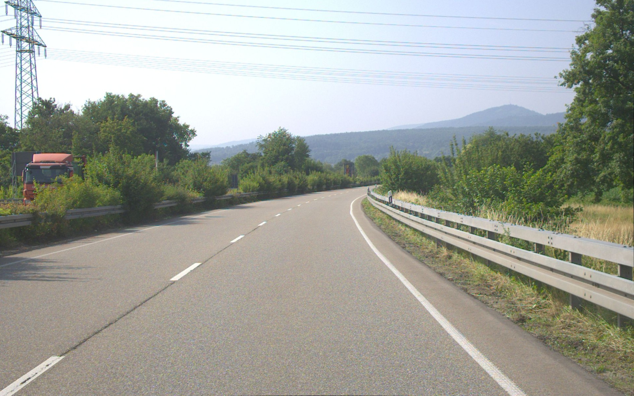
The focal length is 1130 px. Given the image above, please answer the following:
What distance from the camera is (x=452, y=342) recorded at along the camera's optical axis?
11148 mm

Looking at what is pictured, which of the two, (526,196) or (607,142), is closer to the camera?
(526,196)

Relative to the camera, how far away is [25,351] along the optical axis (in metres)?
10.5

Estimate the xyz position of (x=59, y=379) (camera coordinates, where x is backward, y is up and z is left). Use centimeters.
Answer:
(-887, -145, 200)

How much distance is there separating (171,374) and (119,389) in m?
0.82

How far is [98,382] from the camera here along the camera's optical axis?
8826 mm

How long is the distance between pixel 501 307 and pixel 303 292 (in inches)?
122

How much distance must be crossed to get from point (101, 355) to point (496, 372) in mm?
3532

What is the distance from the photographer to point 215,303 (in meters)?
14.8

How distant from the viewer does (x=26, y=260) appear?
77.8ft

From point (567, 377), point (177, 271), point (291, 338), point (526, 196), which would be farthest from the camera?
point (526, 196)

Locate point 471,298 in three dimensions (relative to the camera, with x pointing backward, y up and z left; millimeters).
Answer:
(-15590, -1435, -2159)

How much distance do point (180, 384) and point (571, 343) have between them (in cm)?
433

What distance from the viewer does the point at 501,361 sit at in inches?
391

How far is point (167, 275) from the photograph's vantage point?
63.5 feet

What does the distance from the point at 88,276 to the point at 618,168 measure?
159ft

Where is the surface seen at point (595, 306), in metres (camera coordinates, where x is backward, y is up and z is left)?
(-12.53, -1.24, -3.11)

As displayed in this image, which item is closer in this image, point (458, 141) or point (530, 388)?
point (530, 388)

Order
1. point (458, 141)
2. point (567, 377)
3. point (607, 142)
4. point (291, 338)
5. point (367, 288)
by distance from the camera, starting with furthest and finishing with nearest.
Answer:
point (607, 142), point (458, 141), point (367, 288), point (291, 338), point (567, 377)

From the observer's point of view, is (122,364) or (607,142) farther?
(607,142)

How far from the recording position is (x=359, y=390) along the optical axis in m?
8.50

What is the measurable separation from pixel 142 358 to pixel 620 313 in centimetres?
420

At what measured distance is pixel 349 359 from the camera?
33.0 feet
